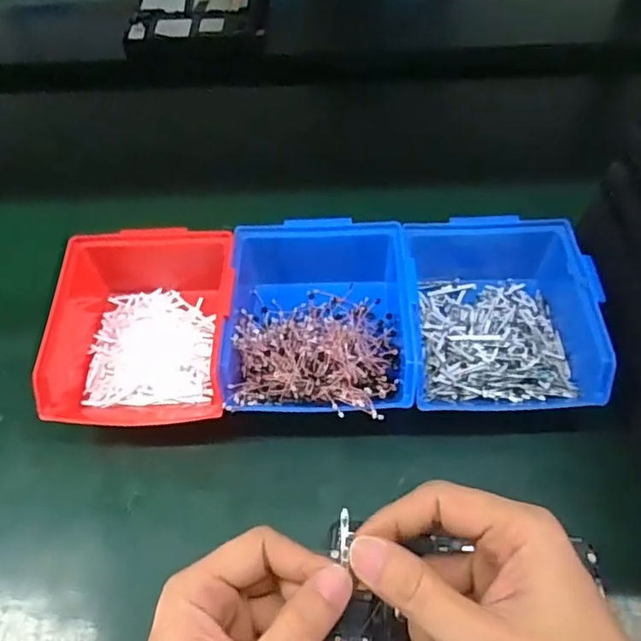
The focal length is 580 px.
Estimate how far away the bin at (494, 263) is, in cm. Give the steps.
Endpoints: (412, 326), (607, 327)
True span ≈ 13.8 cm
Span in pixels = √((607 − 412)² + (327 − 326)²) = 195 px
Distance = focal length × true span ÷ span in pixels = 580 × 13.8 ÷ 195 = 41.0 cm
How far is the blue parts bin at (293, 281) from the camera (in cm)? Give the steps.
Endpoints: (219, 355), (415, 355)
True span ≈ 14.0 cm
Span in pixels = 415 − 219 = 196 px
Distance = focal length × true span ÷ span in pixels = 580 × 14.0 ÷ 196 = 41.4 cm
